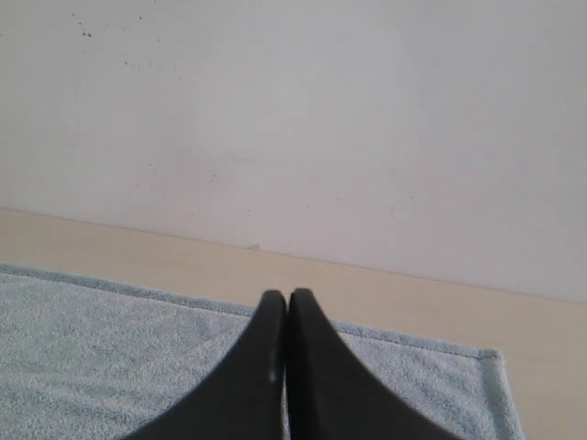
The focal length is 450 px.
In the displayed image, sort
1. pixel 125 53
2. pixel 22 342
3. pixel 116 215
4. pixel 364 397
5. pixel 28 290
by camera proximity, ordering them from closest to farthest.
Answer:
pixel 364 397
pixel 22 342
pixel 28 290
pixel 125 53
pixel 116 215

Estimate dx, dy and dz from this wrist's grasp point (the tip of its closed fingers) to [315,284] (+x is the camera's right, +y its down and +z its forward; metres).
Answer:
(0.033, 0.085, 0.515)

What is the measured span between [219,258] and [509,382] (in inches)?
16.41

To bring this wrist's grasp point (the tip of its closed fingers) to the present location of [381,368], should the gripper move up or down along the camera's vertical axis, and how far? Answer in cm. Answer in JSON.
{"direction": "down", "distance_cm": 14.2}

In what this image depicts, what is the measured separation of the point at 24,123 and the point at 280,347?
815mm

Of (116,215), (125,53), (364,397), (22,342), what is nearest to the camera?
(364,397)

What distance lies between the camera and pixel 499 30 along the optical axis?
1.831 feet

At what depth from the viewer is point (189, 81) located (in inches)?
26.26

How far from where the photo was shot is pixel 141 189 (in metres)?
0.750

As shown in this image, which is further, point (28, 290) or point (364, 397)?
point (28, 290)

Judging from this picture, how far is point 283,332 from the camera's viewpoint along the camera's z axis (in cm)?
9.4

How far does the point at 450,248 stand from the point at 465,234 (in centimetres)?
3.0

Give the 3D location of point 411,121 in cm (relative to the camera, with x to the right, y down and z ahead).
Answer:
(16.3, -10.9, 61.6)

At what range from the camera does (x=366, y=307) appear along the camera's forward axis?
0.588 meters

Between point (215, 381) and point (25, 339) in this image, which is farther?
point (25, 339)

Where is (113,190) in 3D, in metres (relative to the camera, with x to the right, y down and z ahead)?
(-0.300, -0.019, 0.764)

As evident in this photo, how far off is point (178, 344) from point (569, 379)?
1.362 ft

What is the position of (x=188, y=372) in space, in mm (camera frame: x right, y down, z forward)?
(-101, 168, 447)

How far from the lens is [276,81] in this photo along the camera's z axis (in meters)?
0.638

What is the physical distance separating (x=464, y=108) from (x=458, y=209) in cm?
14.0

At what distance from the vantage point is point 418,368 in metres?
0.478

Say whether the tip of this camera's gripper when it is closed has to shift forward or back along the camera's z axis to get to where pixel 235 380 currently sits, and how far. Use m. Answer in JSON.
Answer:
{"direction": "back", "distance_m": 0.045}

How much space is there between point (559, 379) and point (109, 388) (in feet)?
1.480

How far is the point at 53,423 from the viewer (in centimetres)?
37.7

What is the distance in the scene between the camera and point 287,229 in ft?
2.333

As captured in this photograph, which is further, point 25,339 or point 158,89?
point 158,89

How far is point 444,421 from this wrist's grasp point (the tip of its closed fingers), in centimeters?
36.0
